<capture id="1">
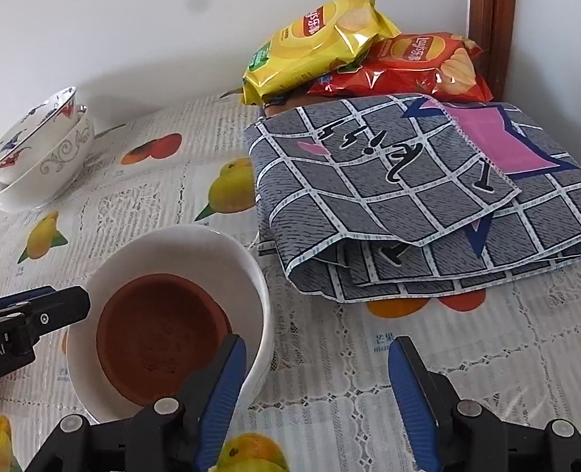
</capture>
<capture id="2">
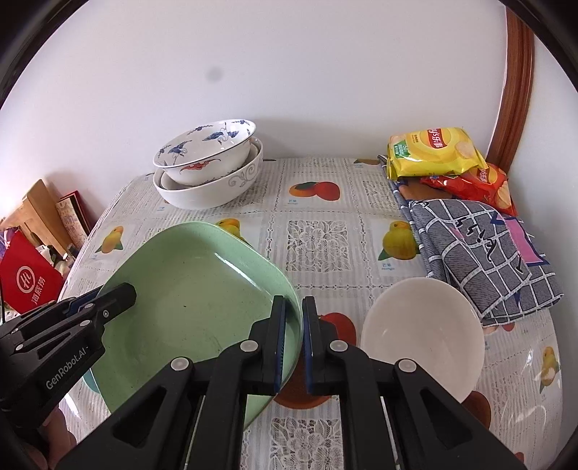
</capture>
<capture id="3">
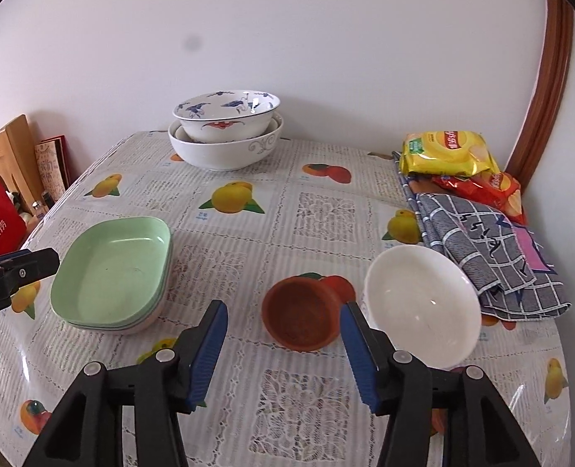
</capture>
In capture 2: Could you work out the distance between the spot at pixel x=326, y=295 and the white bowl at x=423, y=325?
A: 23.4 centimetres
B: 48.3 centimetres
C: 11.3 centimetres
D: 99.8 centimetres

C

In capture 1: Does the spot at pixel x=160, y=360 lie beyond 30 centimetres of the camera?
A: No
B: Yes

A

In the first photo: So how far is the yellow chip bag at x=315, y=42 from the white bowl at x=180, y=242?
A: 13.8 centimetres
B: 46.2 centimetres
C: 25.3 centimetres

C

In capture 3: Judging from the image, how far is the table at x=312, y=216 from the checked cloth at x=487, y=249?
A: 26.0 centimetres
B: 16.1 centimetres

A

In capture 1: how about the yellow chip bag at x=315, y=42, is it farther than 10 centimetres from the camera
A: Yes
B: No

A

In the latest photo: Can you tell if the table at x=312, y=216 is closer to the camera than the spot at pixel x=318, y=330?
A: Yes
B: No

B

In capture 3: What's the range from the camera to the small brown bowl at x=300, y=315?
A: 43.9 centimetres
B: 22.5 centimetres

B

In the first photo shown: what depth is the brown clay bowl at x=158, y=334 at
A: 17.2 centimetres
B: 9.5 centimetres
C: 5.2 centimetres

A

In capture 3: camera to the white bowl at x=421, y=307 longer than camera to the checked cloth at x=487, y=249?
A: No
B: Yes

A

